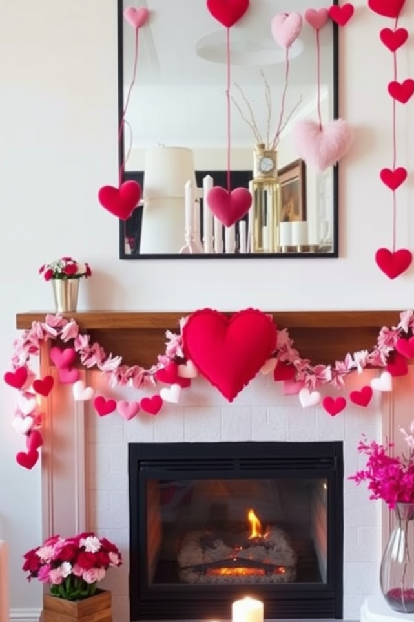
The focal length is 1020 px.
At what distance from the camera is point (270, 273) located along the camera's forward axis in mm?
3808

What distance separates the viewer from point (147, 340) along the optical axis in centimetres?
378

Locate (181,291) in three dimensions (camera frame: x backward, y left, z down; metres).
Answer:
(-3.81, 0.09, -0.07)

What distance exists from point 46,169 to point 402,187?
132 centimetres

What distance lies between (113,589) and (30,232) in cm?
139

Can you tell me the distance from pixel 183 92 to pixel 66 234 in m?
0.68

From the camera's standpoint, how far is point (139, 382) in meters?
3.74

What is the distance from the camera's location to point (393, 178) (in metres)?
3.74

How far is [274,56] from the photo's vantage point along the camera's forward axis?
3784mm

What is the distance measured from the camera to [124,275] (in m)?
3.81

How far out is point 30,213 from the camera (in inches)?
150

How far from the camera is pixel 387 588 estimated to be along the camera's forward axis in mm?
3640

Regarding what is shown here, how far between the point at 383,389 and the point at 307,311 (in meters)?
0.40

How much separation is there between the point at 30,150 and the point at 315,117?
1061 millimetres

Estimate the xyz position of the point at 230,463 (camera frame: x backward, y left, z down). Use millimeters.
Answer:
(-3853, -88, 579)

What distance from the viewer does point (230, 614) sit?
152 inches

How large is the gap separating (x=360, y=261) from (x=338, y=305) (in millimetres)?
183

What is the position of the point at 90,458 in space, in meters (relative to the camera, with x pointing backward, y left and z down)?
(-3.86, 0.44, 0.56)
